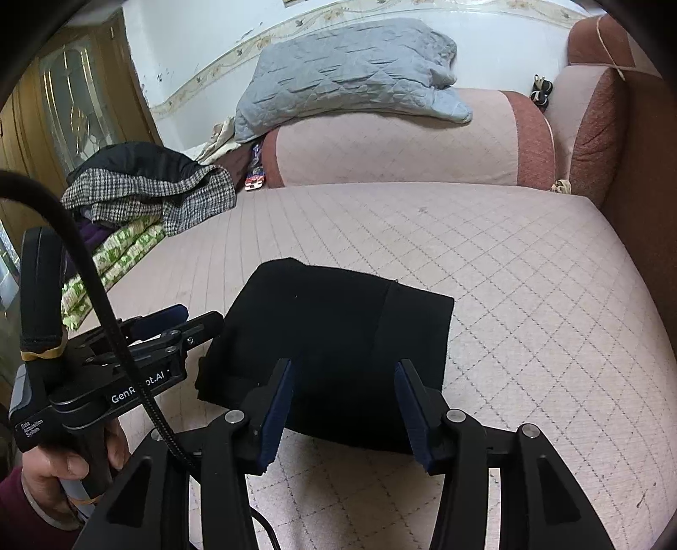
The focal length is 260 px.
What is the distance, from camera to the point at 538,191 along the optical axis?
41.3 centimetres

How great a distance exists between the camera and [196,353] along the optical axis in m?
0.24

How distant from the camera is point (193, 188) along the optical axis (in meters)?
0.62

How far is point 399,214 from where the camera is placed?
1.194 ft

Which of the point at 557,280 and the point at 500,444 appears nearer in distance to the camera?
the point at 500,444

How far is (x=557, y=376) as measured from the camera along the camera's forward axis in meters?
0.17

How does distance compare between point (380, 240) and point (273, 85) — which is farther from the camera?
point (273, 85)

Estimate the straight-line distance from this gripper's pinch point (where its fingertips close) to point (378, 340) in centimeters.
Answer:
7.8

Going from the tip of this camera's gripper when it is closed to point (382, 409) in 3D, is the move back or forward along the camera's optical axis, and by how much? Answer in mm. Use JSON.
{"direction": "forward", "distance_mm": 41}

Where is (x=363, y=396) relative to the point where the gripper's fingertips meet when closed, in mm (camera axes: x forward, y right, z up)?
(48, 15, -35)

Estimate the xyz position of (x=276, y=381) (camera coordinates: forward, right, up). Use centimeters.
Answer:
(9.7, -2.5, -3.4)

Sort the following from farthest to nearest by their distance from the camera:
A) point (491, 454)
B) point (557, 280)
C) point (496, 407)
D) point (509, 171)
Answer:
point (509, 171)
point (557, 280)
point (496, 407)
point (491, 454)

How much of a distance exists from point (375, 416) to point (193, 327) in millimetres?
142

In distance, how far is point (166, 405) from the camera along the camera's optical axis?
19.2 cm

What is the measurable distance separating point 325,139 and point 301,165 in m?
0.09

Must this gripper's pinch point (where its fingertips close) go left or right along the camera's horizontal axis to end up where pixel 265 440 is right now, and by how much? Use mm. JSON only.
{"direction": "left", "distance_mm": 24}

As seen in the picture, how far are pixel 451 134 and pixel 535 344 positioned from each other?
18.13 inches

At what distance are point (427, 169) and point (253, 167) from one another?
0.47 m

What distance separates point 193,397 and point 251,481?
9.5 centimetres

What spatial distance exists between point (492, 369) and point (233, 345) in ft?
0.75

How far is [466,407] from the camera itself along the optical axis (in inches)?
6.78

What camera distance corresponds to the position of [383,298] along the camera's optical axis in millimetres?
227

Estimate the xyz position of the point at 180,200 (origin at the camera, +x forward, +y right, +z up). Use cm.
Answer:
(61.8, -46.1, 27.3)

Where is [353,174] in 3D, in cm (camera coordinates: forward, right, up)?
(57.0, 2.9, 28.3)

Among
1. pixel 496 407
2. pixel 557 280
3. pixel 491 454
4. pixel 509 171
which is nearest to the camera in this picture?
pixel 491 454

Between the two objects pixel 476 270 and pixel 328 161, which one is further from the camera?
pixel 328 161

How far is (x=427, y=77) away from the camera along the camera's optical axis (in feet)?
1.28
